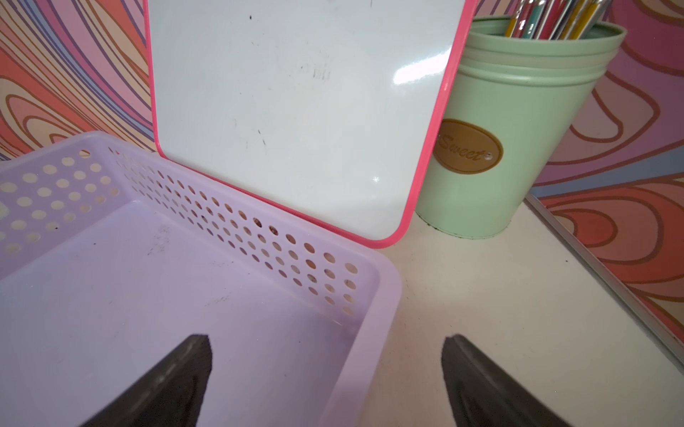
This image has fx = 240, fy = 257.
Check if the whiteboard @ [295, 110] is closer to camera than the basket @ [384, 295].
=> no
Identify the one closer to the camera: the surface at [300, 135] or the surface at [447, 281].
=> The surface at [300, 135] is closer.
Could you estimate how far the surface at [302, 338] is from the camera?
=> About 181 mm.
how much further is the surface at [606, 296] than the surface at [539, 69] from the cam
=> The gap is 51 mm.
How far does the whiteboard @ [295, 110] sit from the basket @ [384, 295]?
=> roughly 137 mm
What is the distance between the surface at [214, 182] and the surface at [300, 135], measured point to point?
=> It comes to 79 mm.
